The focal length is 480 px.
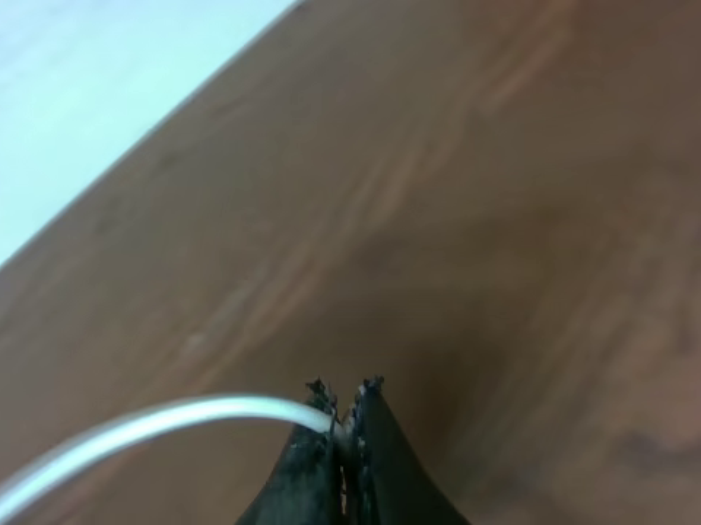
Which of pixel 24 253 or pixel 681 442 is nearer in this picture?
pixel 681 442

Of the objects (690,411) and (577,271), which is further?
(577,271)

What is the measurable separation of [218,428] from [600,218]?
250mm

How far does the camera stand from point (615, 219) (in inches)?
10.14

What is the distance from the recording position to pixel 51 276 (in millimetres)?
451

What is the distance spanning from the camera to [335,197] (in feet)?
1.15

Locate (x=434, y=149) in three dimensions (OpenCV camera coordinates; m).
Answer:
(0.059, -0.081, 0.339)

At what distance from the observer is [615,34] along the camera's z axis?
0.33 m

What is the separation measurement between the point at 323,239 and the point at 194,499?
0.18 metres

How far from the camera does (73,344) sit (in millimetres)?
380

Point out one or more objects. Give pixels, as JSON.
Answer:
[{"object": "white cable", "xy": [133, 429]}]

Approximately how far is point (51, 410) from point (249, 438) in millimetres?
186

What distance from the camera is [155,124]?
537mm

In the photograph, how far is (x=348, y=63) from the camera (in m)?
0.44

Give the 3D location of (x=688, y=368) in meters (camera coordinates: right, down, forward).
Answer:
(0.145, 0.046, 0.208)

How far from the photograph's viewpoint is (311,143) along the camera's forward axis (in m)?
0.40

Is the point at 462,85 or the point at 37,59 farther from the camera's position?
the point at 37,59

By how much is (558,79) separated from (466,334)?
0.649 ft
